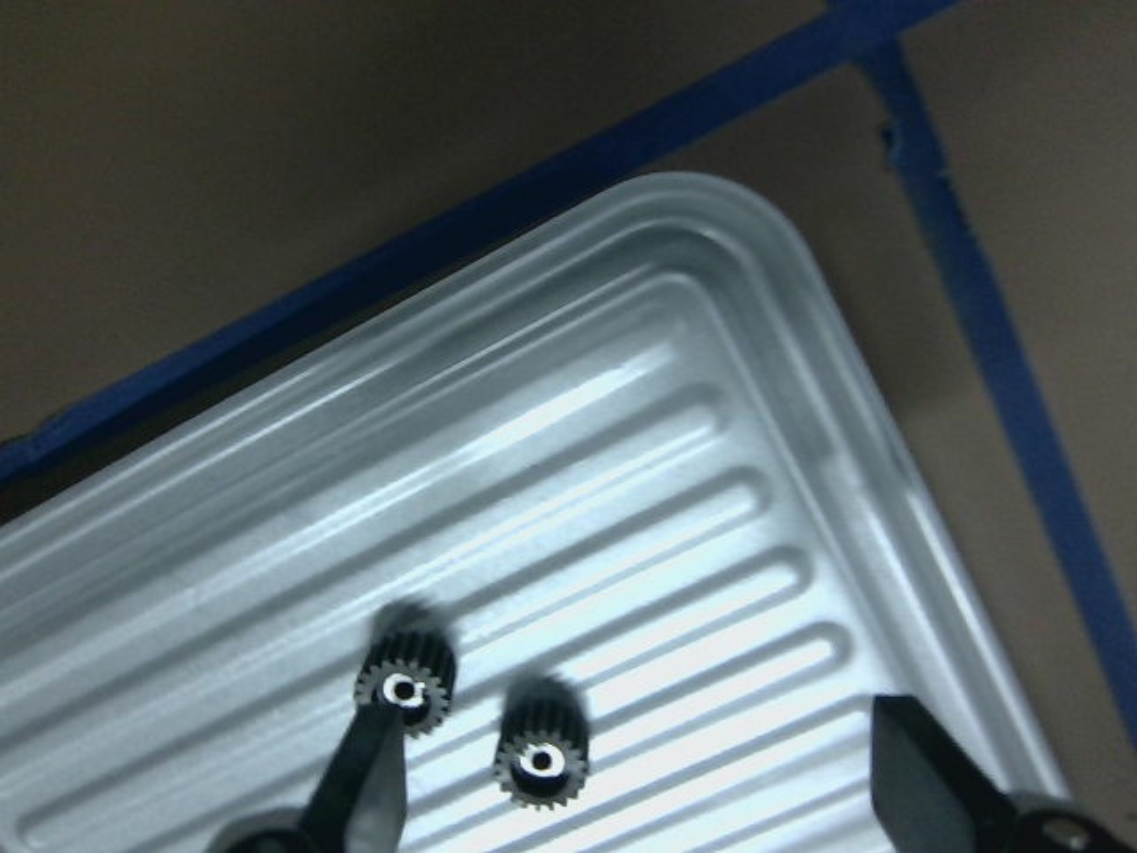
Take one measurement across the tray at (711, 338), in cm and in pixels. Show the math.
Actual span ≈ 19.7 cm
Edge pixels: (32, 512), (937, 512)
Span in the image = 937 - 32 = 905 px
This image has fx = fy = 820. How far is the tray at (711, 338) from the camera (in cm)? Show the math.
Depth = focal length · actual span / span in the image = 820 · 19.7 / 905 = 17.8 cm
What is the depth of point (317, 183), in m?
0.17
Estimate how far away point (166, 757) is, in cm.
19.7
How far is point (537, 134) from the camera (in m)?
0.17
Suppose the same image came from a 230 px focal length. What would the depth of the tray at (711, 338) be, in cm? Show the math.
Depth = focal length · actual span / span in the image = 230 · 19.7 / 905 = 5.0 cm
